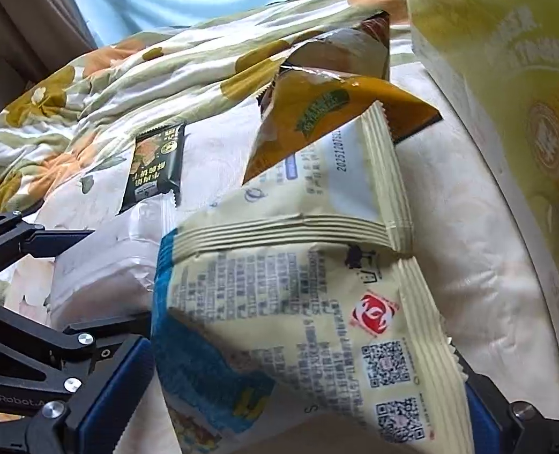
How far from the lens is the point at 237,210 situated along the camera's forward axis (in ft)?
0.30

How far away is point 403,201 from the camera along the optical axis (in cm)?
9.1

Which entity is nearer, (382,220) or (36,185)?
(382,220)

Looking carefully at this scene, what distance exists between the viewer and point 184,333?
3.20 inches

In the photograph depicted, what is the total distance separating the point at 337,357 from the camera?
0.226ft

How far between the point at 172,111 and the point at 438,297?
27.74 inches

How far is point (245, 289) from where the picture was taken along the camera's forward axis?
0.08 meters

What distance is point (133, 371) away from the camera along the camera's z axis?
3.58 inches

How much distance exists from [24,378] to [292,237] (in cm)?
11.8

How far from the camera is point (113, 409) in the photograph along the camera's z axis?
0.243 ft

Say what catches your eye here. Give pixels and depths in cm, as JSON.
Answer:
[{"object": "cream-and-blue bag", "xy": [312, 322], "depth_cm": 7.3}]

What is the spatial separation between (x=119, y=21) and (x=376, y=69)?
1548 mm

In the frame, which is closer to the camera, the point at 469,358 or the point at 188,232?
the point at 188,232

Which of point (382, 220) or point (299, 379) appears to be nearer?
point (299, 379)

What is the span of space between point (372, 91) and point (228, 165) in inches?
4.88

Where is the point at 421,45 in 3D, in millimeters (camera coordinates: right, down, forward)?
(108, -142, 209)

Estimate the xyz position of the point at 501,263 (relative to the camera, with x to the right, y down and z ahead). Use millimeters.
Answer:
(105, 16, 129)

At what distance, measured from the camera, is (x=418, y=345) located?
7.1cm
